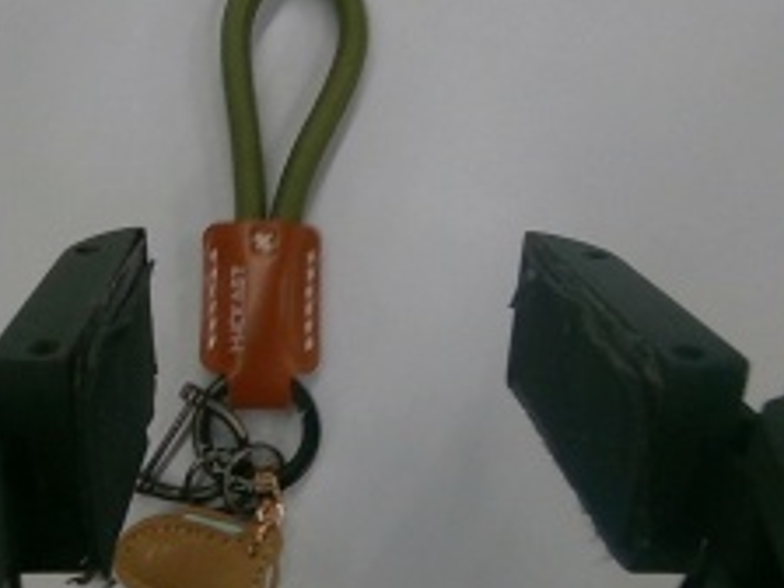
Sanity check: how long is the brown tag at x=257, y=327 really? No need to be exact. -> Measured along its longest side, the brown tag at x=257, y=327 is about 39 millimetres.
is the brown tag at x=257, y=327 over 56 millimetres wide -> nope
How far into the scene is the brown tag at x=257, y=327, counting from the camera? No need to be exact. -> From the look of it, the brown tag at x=257, y=327 is 159 millimetres from the camera.
